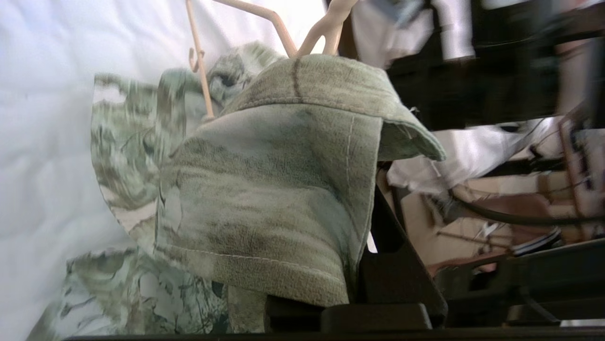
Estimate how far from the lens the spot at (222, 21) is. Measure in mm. 423 millimetres.
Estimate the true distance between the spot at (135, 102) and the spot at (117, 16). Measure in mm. 108 millimetres.
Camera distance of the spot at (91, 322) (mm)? 286 millimetres.
